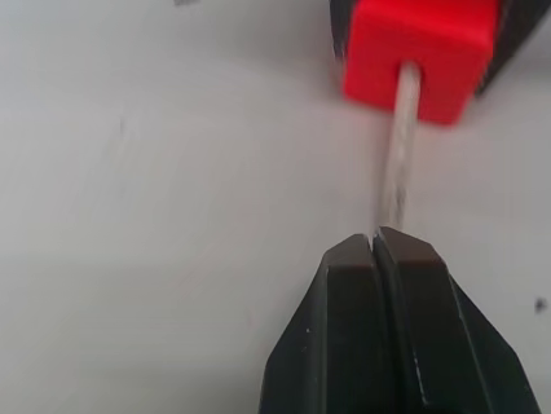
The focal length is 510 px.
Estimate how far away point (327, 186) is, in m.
0.113
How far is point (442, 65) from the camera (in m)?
0.109
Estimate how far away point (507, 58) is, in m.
0.112
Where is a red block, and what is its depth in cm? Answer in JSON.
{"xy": [426, 10], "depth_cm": 10.5}
